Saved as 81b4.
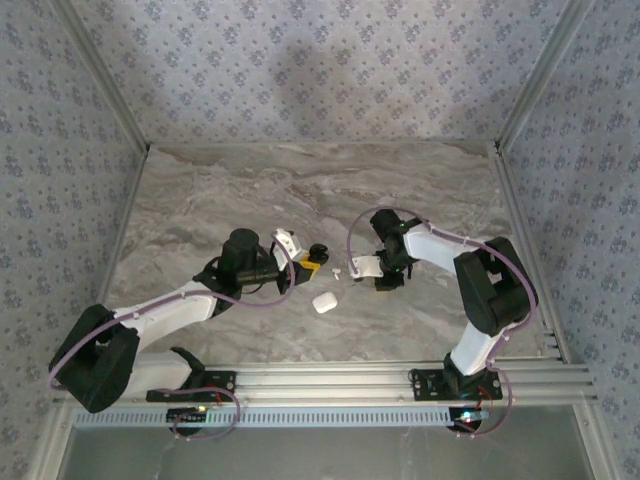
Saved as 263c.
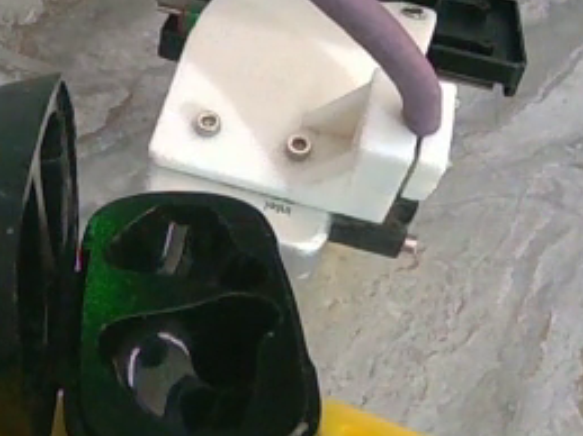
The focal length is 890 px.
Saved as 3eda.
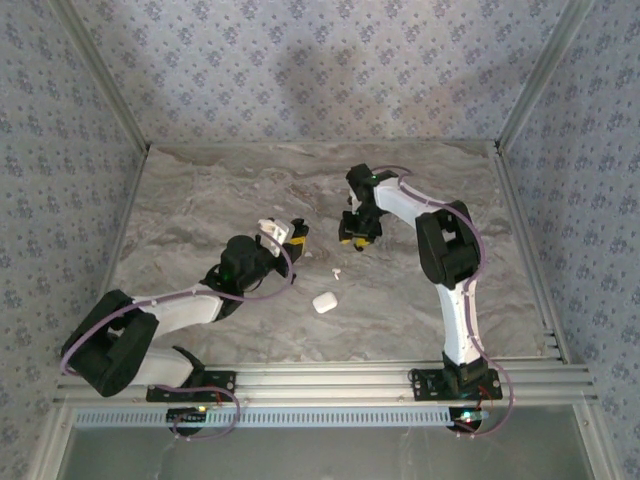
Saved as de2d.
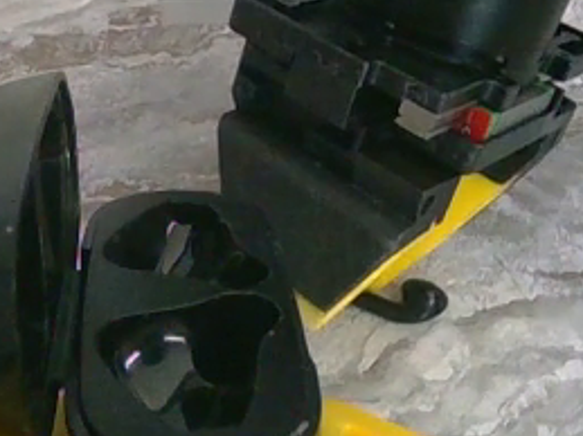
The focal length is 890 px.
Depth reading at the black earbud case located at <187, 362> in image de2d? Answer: 3.0 inches
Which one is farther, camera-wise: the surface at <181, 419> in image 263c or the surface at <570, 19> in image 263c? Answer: The surface at <570, 19> in image 263c
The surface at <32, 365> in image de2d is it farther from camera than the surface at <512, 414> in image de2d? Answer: Nope
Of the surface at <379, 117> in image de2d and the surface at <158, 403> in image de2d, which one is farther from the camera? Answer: The surface at <379, 117> in image de2d
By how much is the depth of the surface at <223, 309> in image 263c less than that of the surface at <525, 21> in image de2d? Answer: 5.3 inches
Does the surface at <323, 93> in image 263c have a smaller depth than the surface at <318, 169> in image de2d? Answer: Yep
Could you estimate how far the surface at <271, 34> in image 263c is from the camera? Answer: 7.7 inches
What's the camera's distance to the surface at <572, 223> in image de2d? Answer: 13.8 inches
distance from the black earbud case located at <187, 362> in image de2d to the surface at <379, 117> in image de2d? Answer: 5.9 inches
